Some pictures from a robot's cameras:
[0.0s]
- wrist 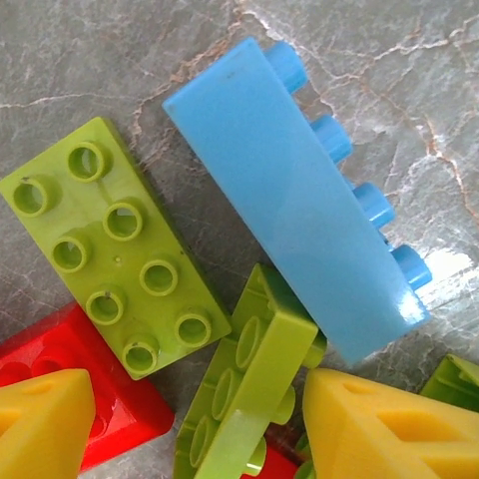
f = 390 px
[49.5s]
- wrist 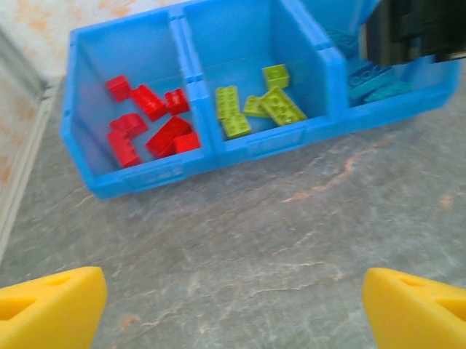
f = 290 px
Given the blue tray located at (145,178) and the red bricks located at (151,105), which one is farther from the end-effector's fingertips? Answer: The red bricks
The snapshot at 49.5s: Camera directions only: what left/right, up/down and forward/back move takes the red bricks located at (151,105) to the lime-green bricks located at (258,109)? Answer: Right 16.0 centimetres, down 1.2 centimetres, back 2.6 centimetres
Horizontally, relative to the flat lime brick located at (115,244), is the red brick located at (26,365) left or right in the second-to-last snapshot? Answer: Left
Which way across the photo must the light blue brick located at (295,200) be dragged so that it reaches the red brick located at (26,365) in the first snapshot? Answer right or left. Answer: Left
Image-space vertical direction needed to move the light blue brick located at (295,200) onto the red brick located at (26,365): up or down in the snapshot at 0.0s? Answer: Down
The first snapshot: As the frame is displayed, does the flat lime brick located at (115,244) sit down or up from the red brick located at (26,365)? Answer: Up
